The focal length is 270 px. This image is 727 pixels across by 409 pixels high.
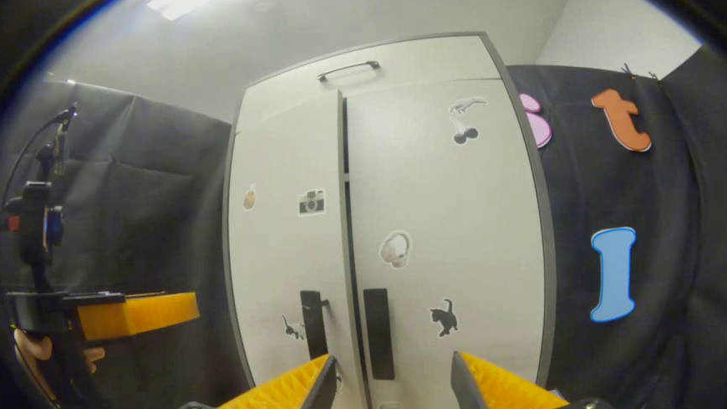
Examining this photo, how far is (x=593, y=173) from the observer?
19.67 inches

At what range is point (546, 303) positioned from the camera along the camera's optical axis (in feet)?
0.763

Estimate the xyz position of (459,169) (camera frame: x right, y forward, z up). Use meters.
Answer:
(0.112, 0.302, 0.050)

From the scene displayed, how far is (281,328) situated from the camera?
309 millimetres

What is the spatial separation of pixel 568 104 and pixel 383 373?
0.886 meters

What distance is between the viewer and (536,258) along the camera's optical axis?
0.817ft

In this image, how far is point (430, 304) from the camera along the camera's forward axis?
276mm

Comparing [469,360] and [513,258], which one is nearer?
[469,360]

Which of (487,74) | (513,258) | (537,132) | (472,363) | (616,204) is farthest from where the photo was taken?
(537,132)

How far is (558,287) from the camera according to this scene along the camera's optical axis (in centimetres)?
49.0

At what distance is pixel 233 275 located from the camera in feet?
1.189

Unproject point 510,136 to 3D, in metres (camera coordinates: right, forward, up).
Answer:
(0.180, 0.294, 0.105)

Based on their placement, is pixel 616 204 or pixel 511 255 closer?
pixel 511 255

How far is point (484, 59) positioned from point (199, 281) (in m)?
0.913

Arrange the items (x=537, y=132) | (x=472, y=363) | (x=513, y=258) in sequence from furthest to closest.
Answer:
(x=537, y=132) → (x=513, y=258) → (x=472, y=363)

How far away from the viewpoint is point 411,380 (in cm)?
26.0

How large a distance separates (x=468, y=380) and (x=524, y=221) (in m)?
0.230

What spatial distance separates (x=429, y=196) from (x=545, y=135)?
0.556m

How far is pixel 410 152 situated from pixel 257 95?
1.313 feet

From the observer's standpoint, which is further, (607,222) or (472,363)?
(607,222)

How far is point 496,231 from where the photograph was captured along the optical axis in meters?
0.271

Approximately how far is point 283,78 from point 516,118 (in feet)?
1.500

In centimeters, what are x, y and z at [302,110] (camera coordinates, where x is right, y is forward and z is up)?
(-9.2, 37.5, 16.1)
